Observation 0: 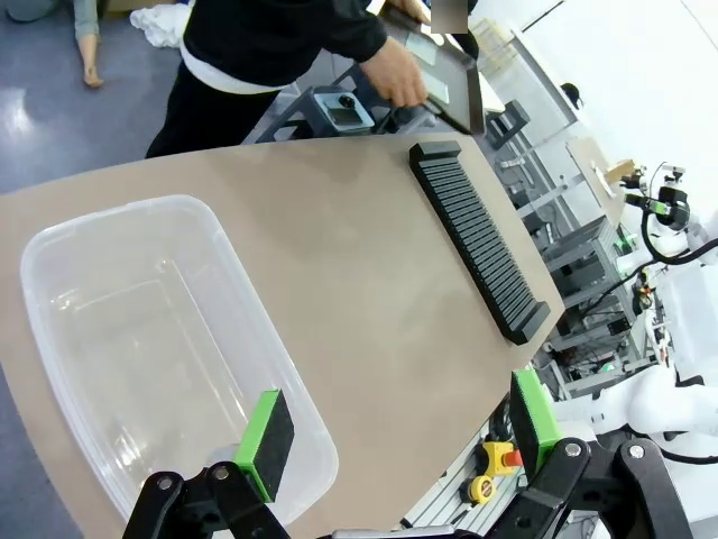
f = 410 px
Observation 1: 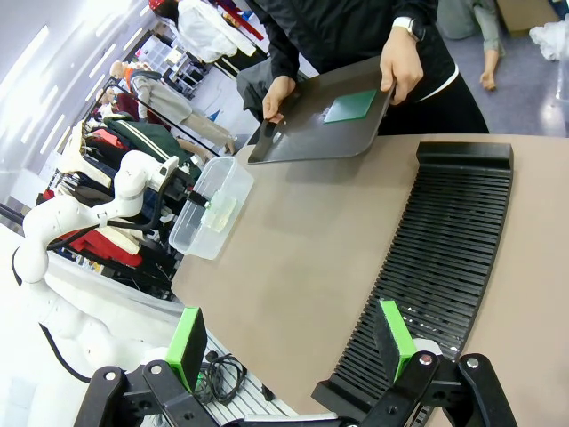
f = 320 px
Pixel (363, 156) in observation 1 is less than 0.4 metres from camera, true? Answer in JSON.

{"value": false}

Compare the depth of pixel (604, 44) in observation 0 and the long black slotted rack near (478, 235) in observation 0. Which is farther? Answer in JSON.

{"value": "pixel (604, 44) in observation 0"}

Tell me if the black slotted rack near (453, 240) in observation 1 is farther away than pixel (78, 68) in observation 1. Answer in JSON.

{"value": false}

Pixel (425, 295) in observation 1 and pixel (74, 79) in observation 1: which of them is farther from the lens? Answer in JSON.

{"value": "pixel (74, 79) in observation 1"}

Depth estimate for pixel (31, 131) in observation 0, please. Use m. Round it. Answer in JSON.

{"value_m": 1.2}

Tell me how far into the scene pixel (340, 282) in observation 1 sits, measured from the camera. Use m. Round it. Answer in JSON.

{"value_m": 0.6}

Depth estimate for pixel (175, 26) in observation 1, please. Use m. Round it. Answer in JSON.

{"value_m": 2.1}

